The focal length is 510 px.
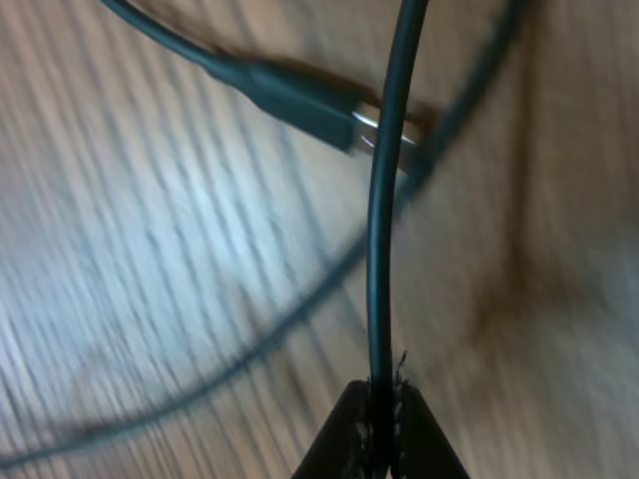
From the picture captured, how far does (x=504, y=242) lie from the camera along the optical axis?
4.44 inches

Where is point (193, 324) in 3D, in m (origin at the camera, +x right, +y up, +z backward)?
(-0.035, -0.024, -0.147)

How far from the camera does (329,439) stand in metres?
0.071

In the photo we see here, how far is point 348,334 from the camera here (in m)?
0.132

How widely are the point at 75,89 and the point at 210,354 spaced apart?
8.0 centimetres

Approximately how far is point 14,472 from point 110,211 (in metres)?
0.105

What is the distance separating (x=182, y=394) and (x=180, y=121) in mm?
78

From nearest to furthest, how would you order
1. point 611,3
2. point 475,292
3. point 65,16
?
point 611,3 → point 475,292 → point 65,16

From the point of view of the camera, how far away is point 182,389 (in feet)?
0.505

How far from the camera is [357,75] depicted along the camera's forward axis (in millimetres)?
116

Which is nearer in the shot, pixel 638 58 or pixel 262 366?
pixel 638 58

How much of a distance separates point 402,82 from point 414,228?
4.1 centimetres

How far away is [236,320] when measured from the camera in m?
0.142

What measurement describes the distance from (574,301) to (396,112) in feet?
0.205

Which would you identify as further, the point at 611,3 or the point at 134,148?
the point at 134,148

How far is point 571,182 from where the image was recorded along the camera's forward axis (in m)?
0.105

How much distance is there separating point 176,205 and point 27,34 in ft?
0.198

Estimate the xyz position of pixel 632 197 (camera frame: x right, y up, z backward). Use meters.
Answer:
(0.068, 0.009, -0.101)

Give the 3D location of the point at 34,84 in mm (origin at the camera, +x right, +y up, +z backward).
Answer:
(-77, 42, -147)

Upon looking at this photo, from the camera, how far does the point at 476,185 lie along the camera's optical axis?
0.112 meters

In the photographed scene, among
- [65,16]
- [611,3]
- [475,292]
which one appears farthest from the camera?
[65,16]

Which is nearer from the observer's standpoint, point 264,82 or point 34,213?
point 264,82

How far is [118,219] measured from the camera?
0.484 feet
